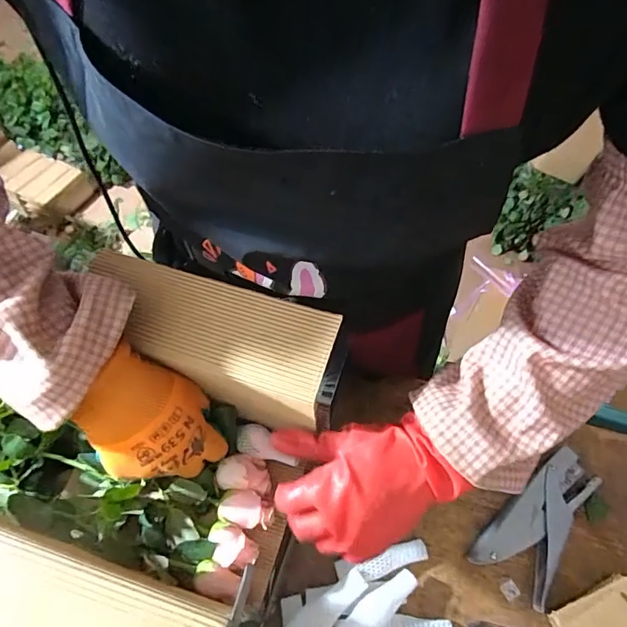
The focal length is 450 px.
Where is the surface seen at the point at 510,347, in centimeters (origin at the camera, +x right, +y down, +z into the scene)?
(13.9, 2.4, 31.4)

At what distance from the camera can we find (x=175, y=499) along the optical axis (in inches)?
15.45

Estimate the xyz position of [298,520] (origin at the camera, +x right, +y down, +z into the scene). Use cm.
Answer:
(-1.1, 15.4, 32.9)

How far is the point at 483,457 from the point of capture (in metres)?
0.304

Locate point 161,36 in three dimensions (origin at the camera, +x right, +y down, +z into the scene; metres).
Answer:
(-0.063, -0.115, 0.193)

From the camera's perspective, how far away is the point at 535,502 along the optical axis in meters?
0.430

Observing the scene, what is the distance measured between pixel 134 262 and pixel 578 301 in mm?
333

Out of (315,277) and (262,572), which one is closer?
(315,277)

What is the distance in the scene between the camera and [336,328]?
33.0cm

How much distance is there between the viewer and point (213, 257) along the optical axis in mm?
352

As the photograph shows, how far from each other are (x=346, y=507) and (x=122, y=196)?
1920 millimetres

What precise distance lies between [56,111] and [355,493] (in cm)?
230.3

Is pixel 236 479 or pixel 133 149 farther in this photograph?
pixel 236 479

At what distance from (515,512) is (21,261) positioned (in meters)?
0.468

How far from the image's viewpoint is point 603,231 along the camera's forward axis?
285 millimetres

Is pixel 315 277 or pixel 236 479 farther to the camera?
pixel 236 479

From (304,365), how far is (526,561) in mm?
311

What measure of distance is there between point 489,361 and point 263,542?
24.3 centimetres

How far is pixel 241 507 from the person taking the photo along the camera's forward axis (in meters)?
0.370

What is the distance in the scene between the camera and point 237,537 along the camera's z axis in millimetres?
363

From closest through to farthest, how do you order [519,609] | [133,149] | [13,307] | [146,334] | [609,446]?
1. [133,149]
2. [13,307]
3. [146,334]
4. [519,609]
5. [609,446]

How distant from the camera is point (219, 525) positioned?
0.364 metres

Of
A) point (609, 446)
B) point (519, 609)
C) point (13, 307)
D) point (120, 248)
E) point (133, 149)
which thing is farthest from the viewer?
point (120, 248)
